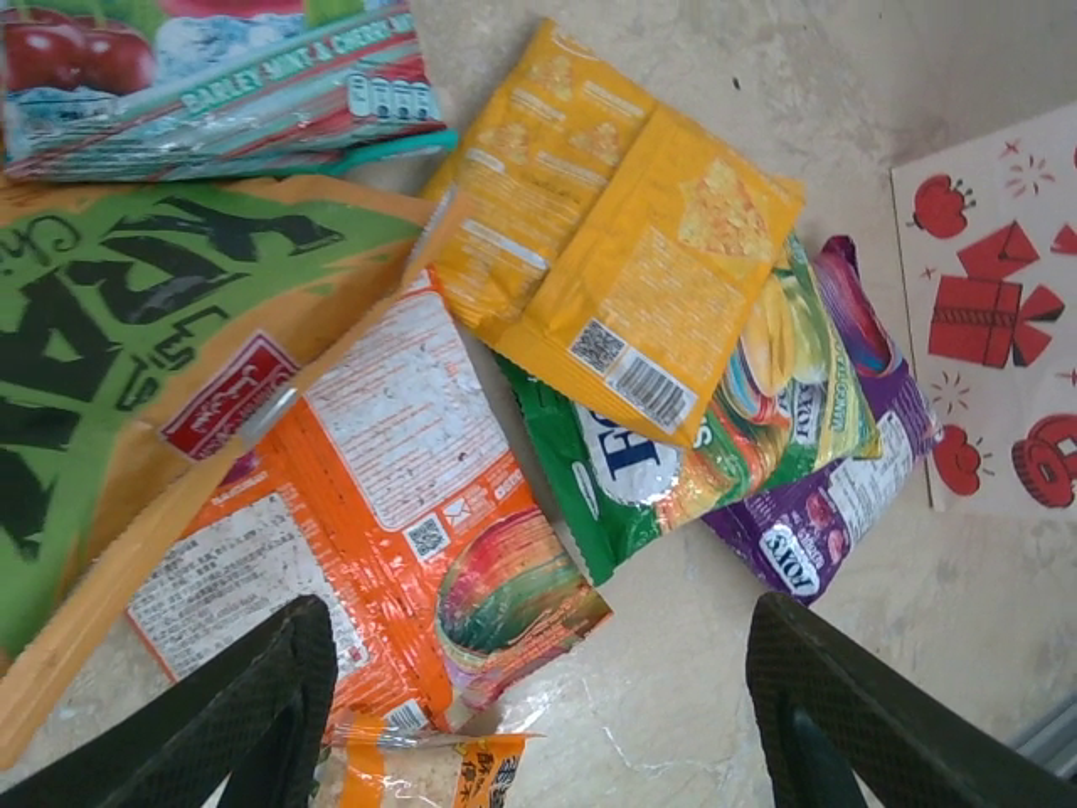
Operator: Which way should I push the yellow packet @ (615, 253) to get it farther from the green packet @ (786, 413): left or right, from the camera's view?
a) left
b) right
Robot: a
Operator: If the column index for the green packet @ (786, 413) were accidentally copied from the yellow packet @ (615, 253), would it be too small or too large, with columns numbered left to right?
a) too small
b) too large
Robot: a
